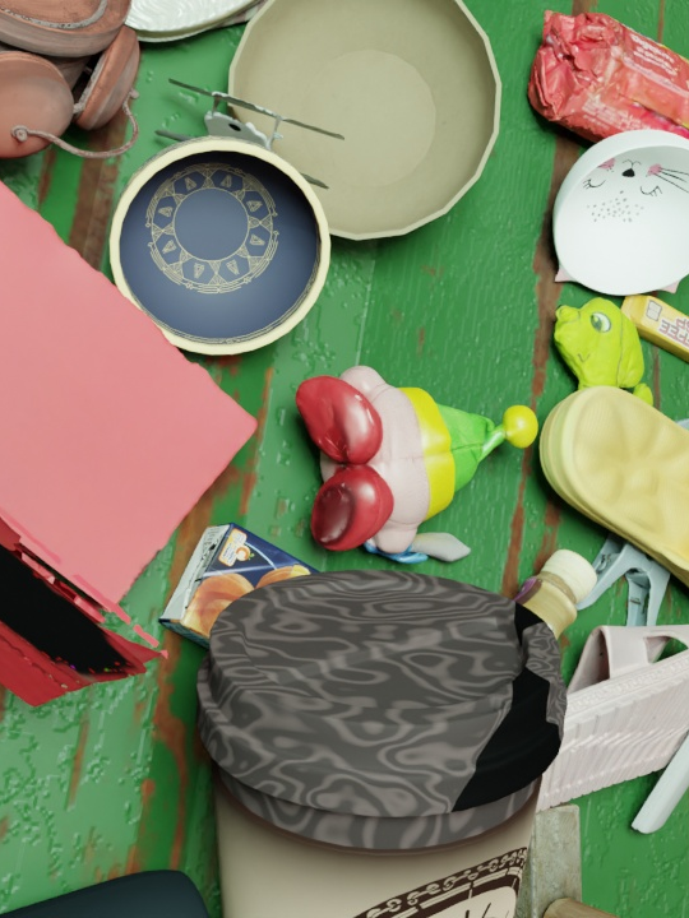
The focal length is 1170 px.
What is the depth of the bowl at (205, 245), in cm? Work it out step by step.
Edges: (108, 245), (330, 245)
Real size ≈ 11.9 cm
Size in pixels = 330 - 108 = 222 px
Depth = focal length × real size / size in pixels = 1170 × 11.9 / 222 = 62.7 cm
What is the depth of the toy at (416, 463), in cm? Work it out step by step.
Edges: (302, 418), (538, 419)
Real size ≈ 13.6 cm
Size in pixels = √((538 - 302)² + (419 - 418)²) = 236 px
Depth = focal length × real size / size in pixels = 1170 × 13.6 / 236 = 67.4 cm
